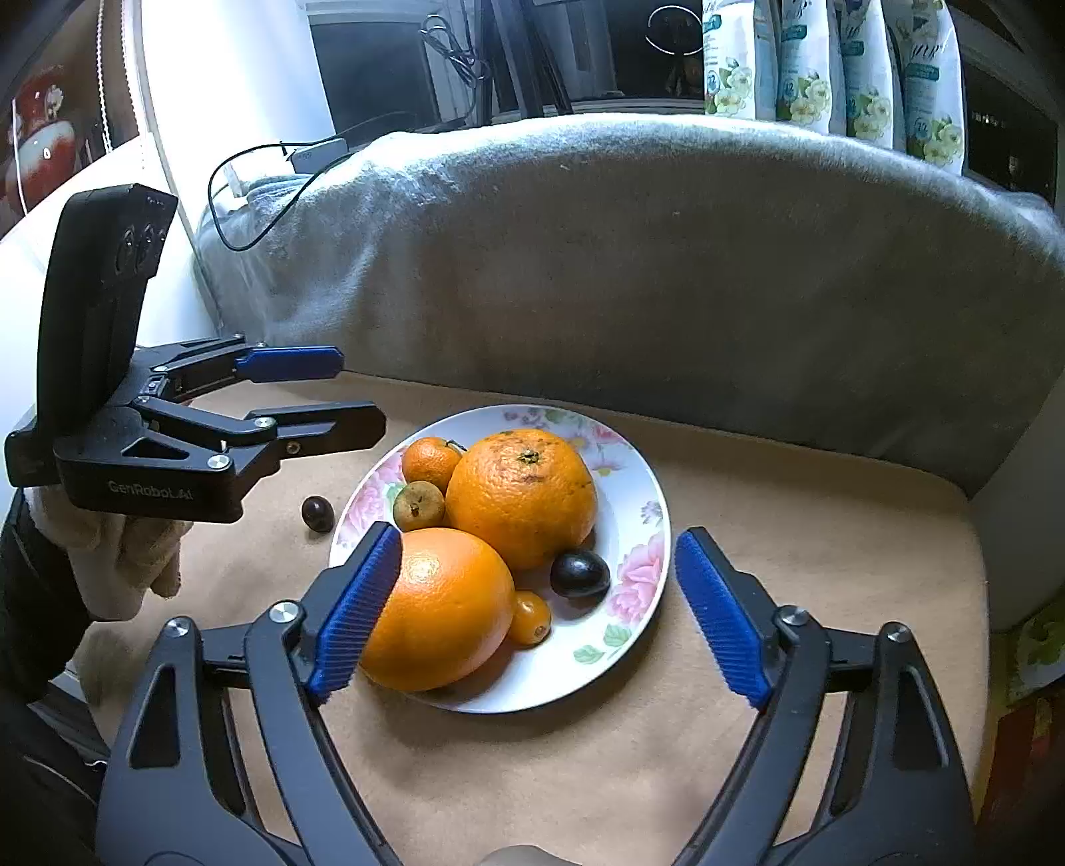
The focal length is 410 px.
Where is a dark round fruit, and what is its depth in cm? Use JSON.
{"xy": [578, 572], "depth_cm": 17.1}
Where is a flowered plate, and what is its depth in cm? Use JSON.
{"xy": [590, 635], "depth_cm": 15.8}
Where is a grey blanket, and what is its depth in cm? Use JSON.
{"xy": [785, 284], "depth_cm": 15.7}
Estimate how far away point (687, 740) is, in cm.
12.8
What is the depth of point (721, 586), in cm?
8.3
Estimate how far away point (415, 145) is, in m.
0.200
